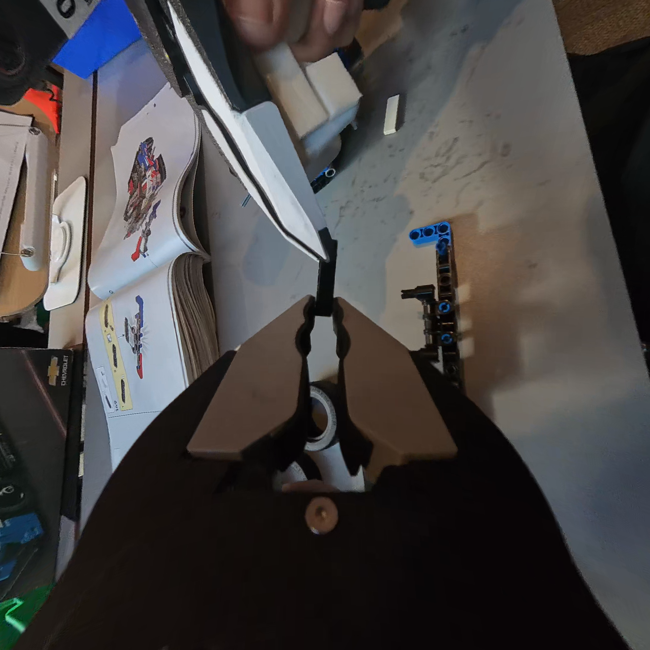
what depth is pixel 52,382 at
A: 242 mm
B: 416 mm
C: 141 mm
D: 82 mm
B: 416 mm

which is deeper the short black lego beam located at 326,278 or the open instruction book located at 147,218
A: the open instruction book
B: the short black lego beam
A: the open instruction book

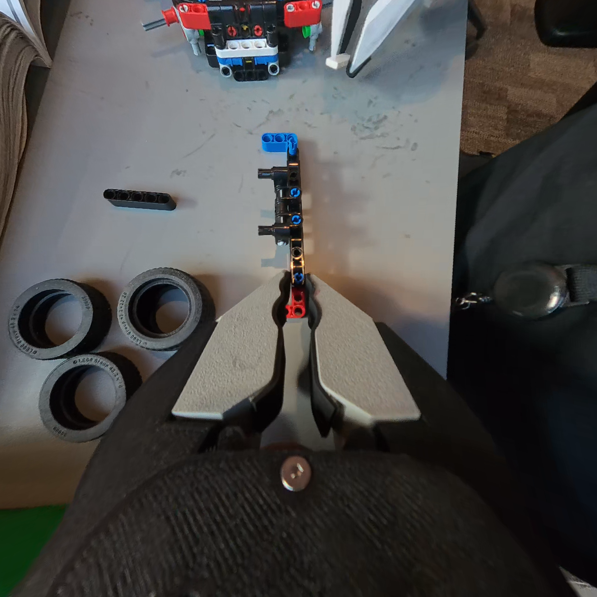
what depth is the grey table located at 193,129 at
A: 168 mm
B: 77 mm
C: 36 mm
A: 168 mm

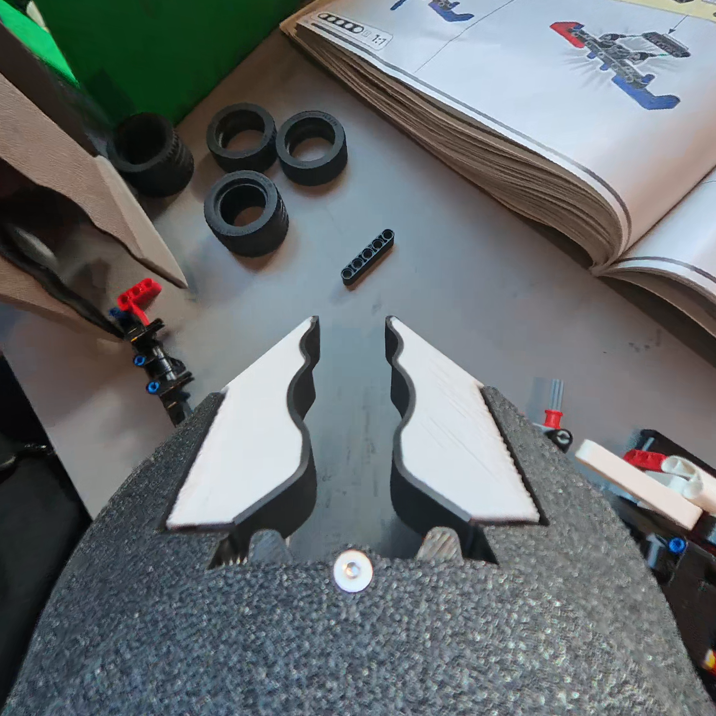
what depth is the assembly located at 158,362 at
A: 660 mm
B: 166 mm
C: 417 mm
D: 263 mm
B: 166 mm

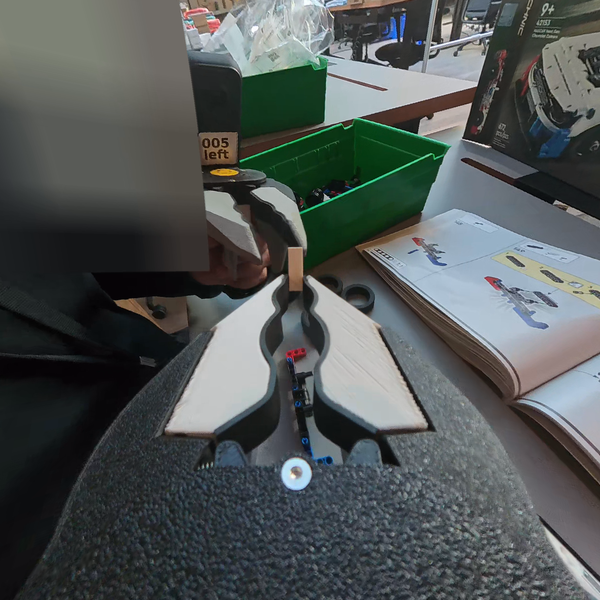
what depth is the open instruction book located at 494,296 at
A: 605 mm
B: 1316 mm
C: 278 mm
C: 278 mm

